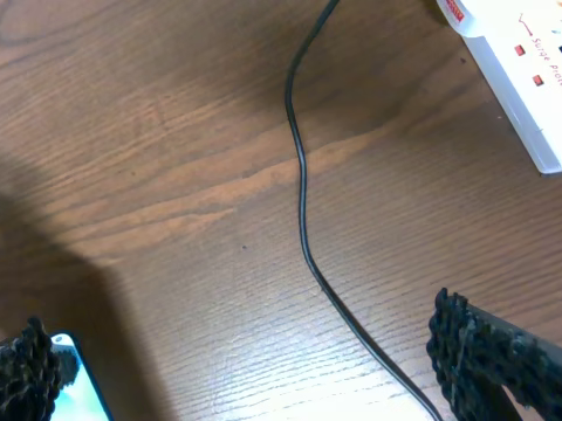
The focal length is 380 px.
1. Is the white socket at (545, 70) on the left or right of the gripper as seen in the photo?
Right
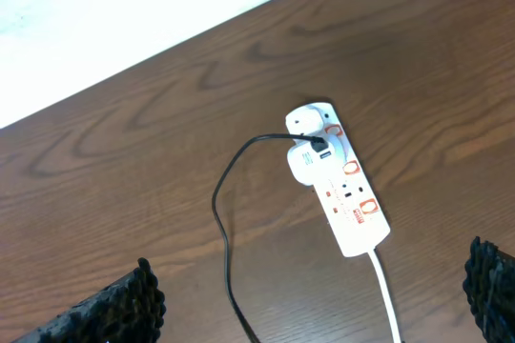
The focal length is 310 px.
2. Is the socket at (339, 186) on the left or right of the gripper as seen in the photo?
Right
